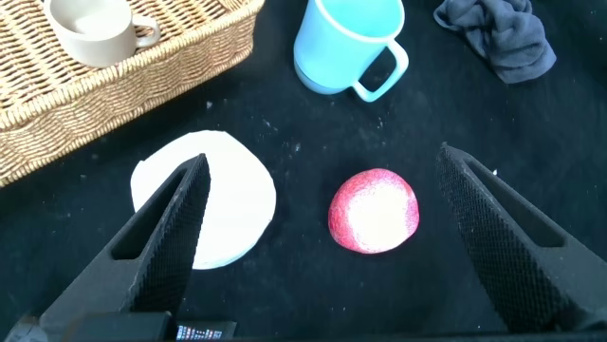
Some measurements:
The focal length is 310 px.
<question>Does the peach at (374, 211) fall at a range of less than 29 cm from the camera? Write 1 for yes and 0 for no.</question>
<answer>1</answer>
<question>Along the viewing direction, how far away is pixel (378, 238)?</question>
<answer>23.1 cm</answer>
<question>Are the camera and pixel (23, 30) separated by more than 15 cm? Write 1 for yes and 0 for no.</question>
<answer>1</answer>
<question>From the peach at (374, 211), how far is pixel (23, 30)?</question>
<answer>31.9 cm</answer>
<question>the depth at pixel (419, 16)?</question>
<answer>39.2 cm</answer>
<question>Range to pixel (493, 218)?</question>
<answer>8.6 cm</answer>
